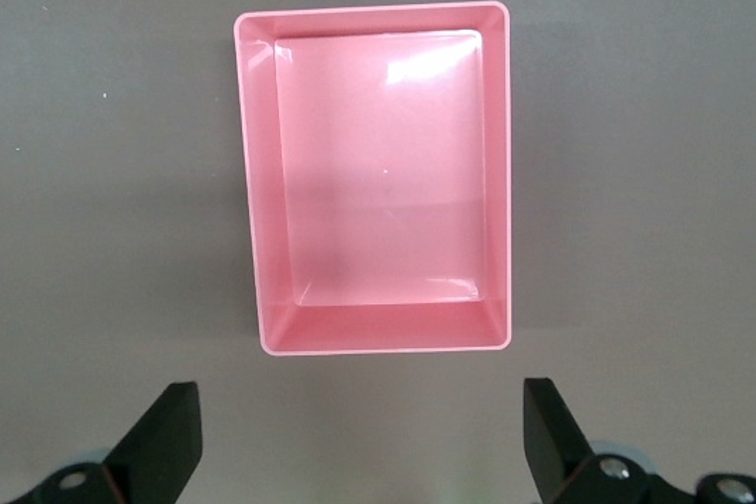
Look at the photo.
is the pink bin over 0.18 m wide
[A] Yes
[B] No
A
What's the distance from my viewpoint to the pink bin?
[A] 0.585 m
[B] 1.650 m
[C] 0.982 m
A
